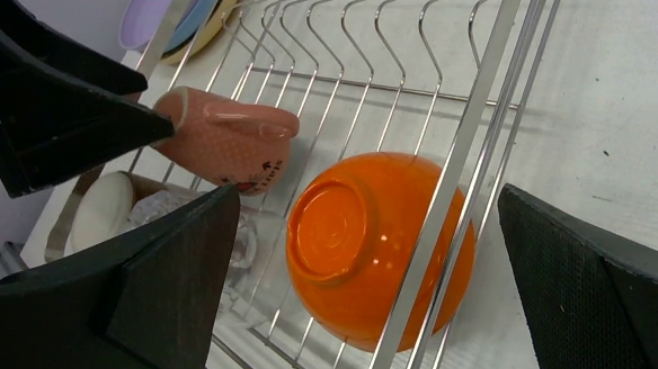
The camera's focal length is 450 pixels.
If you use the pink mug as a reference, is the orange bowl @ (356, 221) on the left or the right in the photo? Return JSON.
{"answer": "right"}
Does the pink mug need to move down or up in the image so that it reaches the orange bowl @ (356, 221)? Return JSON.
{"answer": "down"}
